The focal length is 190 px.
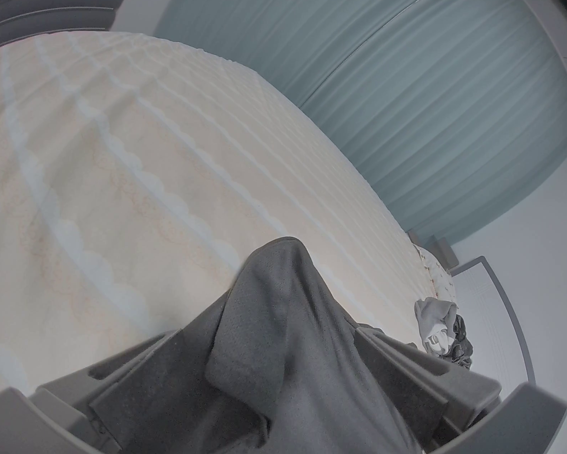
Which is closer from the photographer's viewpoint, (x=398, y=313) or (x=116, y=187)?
(x=116, y=187)

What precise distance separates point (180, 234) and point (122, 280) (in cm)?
5.3

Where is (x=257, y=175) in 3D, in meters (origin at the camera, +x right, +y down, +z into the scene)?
(-0.034, -0.069, 0.243)

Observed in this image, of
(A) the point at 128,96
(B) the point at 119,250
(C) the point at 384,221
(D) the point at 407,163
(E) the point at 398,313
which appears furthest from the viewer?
(D) the point at 407,163

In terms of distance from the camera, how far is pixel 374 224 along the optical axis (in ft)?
1.906

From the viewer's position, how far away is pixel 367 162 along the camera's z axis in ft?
4.266

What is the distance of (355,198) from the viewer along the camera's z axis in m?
0.568

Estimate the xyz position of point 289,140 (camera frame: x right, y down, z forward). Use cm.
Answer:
(1.6, -21.1, 43.5)

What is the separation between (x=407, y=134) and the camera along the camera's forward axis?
1.109 metres

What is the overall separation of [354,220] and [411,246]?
86.1 cm

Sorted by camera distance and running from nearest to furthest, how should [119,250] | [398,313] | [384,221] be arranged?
[119,250]
[398,313]
[384,221]

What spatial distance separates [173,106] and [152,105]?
3.3 centimetres

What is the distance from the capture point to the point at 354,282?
0.874 feet

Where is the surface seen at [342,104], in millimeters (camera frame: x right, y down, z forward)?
(415, -848, 1144)

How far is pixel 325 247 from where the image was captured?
26.1cm

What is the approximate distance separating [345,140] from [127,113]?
54.19 inches

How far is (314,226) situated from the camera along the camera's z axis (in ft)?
0.895

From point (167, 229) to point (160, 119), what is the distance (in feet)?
0.500

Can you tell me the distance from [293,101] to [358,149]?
579mm

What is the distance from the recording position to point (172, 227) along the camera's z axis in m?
0.124

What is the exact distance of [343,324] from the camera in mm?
158

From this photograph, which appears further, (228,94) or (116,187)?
(228,94)
